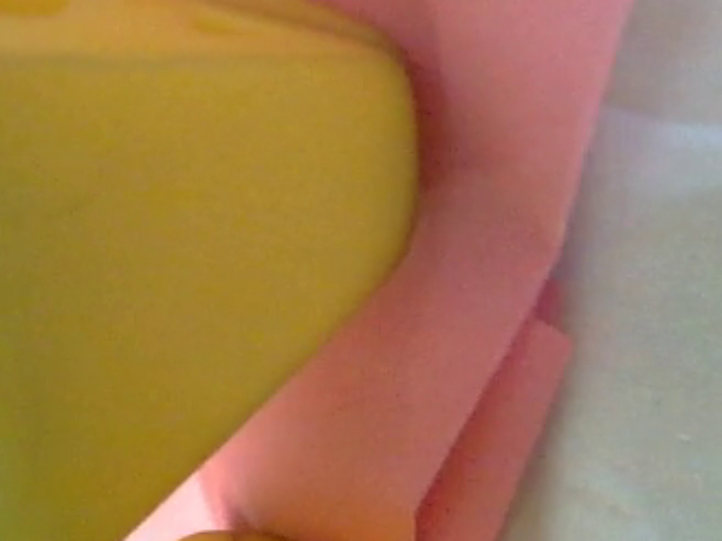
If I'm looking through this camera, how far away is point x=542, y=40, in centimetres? 6 centimetres.
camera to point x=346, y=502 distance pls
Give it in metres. 0.08 metres.
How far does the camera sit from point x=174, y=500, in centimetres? 10 centimetres.
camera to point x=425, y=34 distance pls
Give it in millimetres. 66 millimetres.
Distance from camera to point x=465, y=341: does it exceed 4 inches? No.
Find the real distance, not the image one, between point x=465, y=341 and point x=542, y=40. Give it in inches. 1 inch.
